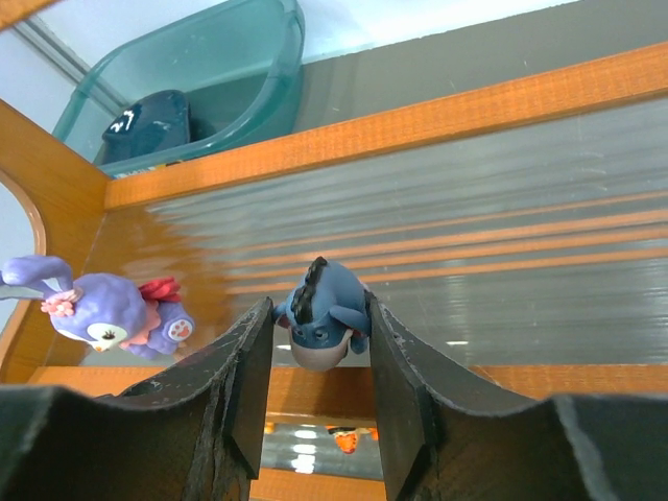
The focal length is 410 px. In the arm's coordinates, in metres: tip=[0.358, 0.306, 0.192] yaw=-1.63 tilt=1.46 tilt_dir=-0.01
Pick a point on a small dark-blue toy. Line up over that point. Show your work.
Small dark-blue toy: pixel (324, 313)
Spot straight below the gripper: (323, 309)
Offset right in the picture: about 0.004 m
Offset up in the picture: about -0.007 m
Picture right, in the arm's axes = (cos(yaw), sin(yaw)) = (cos(-1.63), sin(-1.63)) = (-0.059, -0.998)
Picture up, in the arm's axes = (-sin(yaw), cos(yaw)) = (0.998, -0.059)
Move = offset right * picture right + offset up * picture up = 0.004 * (-0.059, -0.998) + (-0.007) * (0.998, -0.059) = (-0.007, -0.004) m
Goal = tip + move = (0.358, 0.306) + (-0.007, -0.004) = (0.351, 0.302) m
Distance to move = sqrt((-0.007)^2 + (-0.004)^2) = 0.008 m
Already lined up (within 0.02 m)? 0.008 < 0.02, so yes
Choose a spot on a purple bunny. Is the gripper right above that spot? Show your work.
Purple bunny: pixel (102, 310)
Spot straight below the gripper: (323, 309)
Offset right in the picture: about -0.081 m
Offset up in the picture: about 0.003 m
Picture right, in the arm's axes = (cos(yaw), sin(yaw)) = (cos(-1.63), sin(-1.63)) = (-0.059, -0.998)
Picture up, in the arm's axes = (-sin(yaw), cos(yaw)) = (0.998, -0.059)
Move = offset right * picture right + offset up * picture up = -0.081 * (-0.059, -0.998) + 0.003 * (0.998, -0.059) = (0.008, 0.081) m
Goal = tip + move = (0.358, 0.306) + (0.008, 0.081) = (0.366, 0.387) m
Distance to move = sqrt(0.008^2 + 0.081^2) = 0.081 m
Lined up (within 0.02 m)? 0.081 >= 0.02, so no
